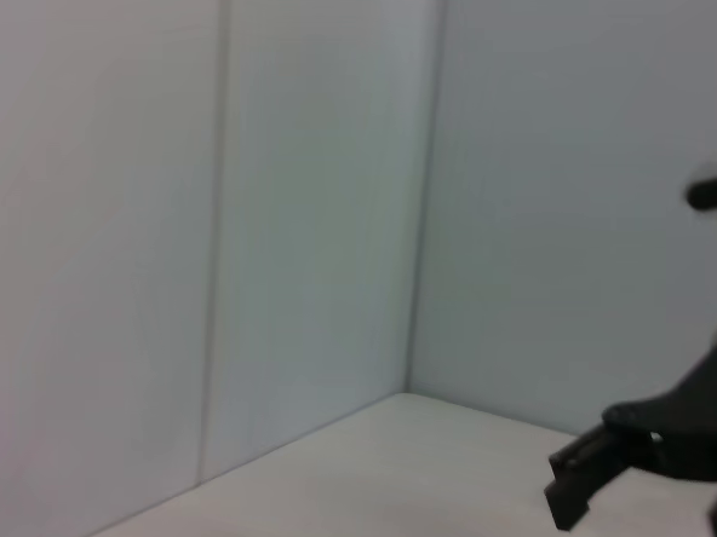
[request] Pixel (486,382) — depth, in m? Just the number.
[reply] 0.922
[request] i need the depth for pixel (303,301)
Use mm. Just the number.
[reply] 716
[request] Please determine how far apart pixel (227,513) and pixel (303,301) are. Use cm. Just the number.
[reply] 21.6
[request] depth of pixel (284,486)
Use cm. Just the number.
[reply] 63.9
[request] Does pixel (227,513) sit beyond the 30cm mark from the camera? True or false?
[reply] True.
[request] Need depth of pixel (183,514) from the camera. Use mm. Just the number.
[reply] 571
